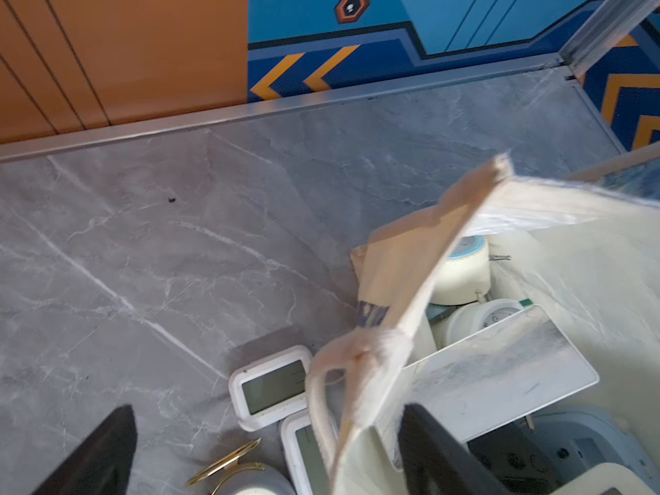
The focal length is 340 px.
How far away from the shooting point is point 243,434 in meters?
0.347

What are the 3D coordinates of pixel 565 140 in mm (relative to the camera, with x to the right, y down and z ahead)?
(347, -154, 580)

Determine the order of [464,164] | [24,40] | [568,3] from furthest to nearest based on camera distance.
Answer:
[568,3] > [464,164] > [24,40]

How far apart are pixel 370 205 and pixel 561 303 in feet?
0.719

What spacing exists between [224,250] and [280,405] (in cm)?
17.3

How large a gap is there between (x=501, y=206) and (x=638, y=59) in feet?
2.157

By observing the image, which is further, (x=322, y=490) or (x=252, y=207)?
(x=252, y=207)

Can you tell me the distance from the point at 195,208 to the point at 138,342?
16.1cm

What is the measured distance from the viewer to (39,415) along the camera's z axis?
0.303m

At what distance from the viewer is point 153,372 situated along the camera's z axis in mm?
341

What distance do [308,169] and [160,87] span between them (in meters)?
0.227

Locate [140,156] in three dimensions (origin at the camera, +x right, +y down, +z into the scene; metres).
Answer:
(-0.253, -0.114, 0.414)

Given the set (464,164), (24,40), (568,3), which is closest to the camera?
(24,40)

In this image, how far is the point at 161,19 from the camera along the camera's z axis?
34.5cm

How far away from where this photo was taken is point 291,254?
0.420 meters

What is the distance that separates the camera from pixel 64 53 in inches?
13.08

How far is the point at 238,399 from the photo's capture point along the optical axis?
12.89 inches

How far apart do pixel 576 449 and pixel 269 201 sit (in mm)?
377

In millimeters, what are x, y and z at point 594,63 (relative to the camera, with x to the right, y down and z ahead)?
(443, -298, 661)

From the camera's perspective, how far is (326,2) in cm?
41.2

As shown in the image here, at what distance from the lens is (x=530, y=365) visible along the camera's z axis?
308 millimetres

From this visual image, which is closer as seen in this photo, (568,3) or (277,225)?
(277,225)

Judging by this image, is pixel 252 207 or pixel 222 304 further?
pixel 252 207
